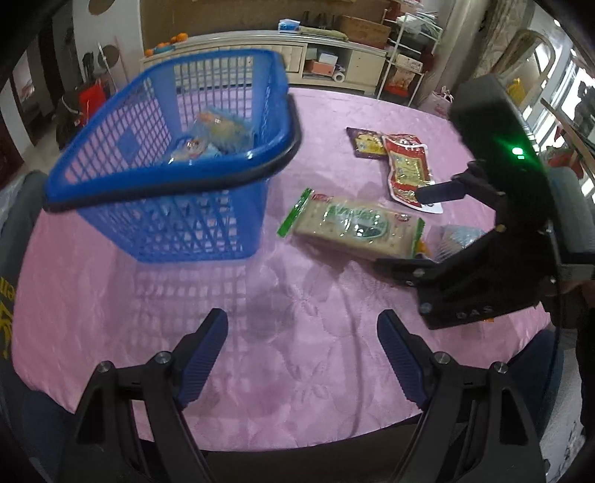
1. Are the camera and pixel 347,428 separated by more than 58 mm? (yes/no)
yes
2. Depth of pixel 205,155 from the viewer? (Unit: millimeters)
202 mm
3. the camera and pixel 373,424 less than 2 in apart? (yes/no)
no
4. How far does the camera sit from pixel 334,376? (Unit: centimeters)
15.4 cm
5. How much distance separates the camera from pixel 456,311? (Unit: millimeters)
88 mm
